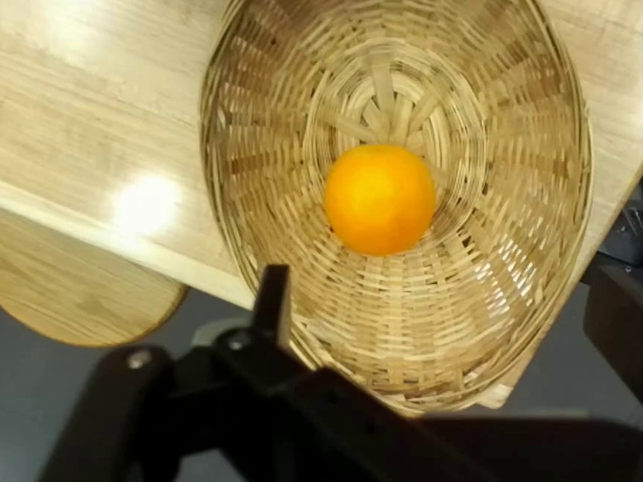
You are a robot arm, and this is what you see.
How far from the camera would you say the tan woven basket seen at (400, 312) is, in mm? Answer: Around 297 mm.
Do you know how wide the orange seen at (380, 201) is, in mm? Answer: roughly 55 mm
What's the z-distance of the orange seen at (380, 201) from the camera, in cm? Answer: Depth: 25.0 cm.
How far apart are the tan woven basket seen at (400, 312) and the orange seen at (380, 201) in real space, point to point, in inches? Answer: Roughly 3.0 in.
